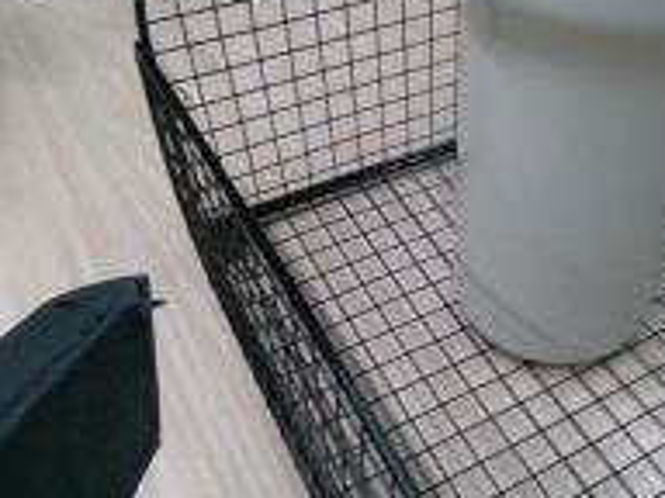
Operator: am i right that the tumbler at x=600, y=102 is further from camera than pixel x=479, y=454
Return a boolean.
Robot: false
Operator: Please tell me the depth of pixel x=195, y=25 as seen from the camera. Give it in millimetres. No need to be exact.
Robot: 478 millimeters
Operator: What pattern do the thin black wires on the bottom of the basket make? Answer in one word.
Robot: Grid
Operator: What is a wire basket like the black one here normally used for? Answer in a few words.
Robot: Holding or storing things
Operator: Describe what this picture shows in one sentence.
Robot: A pale grey cylindrical object stands inside a black wire mesh basket on a light wood-look surface, with a dark gripper finger at the lower left.
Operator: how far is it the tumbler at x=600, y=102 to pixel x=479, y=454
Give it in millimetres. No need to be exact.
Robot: 130 millimeters
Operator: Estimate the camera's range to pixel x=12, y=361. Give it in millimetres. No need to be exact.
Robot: 75 millimeters
